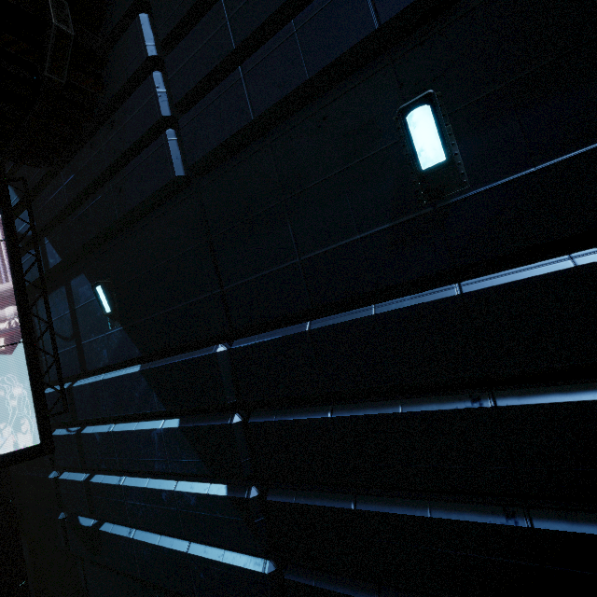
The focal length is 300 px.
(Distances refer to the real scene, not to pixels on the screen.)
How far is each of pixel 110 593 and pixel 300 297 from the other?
7.74 metres

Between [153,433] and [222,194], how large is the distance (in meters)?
3.85

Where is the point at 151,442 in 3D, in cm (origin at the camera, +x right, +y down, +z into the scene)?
(-236, 232, 480)

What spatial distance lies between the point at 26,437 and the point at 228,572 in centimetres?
673

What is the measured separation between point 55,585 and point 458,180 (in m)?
12.3

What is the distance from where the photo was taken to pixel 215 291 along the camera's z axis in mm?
4207

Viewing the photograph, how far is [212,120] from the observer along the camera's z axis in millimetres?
3777

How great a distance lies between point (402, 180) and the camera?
9.43 ft

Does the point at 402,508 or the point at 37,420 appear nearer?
the point at 402,508

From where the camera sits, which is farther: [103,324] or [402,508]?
[103,324]

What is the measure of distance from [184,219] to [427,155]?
3367mm

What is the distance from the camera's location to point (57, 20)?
4.07 meters

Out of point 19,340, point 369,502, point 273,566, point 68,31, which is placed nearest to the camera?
point 369,502

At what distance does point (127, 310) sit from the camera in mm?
5312

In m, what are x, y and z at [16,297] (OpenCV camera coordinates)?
(-5.83, -0.03, 6.17)

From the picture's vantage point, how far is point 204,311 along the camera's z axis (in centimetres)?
433

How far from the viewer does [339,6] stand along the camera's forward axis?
2879 millimetres

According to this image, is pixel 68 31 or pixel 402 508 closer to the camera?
pixel 402 508

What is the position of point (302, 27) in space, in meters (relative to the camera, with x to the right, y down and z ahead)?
(0.04, -2.80, 3.08)

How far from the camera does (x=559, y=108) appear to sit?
2.28 meters

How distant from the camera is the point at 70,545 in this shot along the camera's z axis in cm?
651

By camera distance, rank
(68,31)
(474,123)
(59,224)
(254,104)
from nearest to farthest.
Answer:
(474,123) → (254,104) → (68,31) → (59,224)

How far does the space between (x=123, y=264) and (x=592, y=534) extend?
21.4 ft
